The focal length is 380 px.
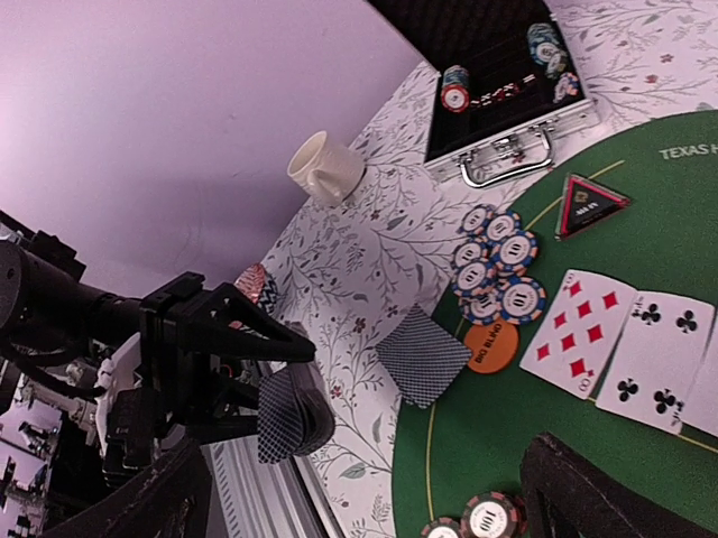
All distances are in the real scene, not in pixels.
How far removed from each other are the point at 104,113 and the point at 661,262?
79.7 centimetres

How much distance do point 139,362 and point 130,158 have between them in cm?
55.8

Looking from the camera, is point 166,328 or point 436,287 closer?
point 166,328

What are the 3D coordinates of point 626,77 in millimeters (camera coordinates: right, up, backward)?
(281, 200, -302)

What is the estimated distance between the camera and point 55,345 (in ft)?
0.593

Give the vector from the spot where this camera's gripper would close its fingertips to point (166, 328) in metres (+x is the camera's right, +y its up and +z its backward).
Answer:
(-0.108, 0.018, -0.096)

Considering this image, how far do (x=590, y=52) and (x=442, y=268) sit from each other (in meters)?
0.332

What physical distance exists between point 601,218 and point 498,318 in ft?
0.389

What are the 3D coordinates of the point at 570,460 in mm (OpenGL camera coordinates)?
(49, -45, -72)

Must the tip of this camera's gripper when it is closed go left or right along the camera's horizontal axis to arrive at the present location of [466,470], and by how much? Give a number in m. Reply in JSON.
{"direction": "right", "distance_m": 0.075}

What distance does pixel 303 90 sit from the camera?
68.2 cm

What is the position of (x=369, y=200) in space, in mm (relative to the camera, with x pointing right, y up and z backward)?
(12, 95, -539)

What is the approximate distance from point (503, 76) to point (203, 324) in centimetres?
45.2

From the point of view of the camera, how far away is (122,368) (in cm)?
17.5

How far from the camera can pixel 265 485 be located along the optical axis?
14.93 inches

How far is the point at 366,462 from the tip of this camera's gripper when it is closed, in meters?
0.248

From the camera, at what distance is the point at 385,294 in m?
0.413

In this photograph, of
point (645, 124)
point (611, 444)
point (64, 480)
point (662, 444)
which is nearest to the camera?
point (662, 444)

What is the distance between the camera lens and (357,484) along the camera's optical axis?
30.2cm

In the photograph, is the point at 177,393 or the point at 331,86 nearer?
the point at 177,393

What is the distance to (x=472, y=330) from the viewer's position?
300mm

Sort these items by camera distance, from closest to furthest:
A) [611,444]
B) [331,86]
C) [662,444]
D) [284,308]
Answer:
1. [662,444]
2. [611,444]
3. [284,308]
4. [331,86]

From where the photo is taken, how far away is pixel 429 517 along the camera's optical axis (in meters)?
0.239

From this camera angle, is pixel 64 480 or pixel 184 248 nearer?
pixel 184 248

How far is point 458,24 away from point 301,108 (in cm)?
35.5

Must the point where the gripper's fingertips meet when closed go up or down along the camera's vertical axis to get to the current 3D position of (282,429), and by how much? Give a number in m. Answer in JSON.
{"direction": "down", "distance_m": 0.039}

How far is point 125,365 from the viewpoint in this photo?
17.8cm
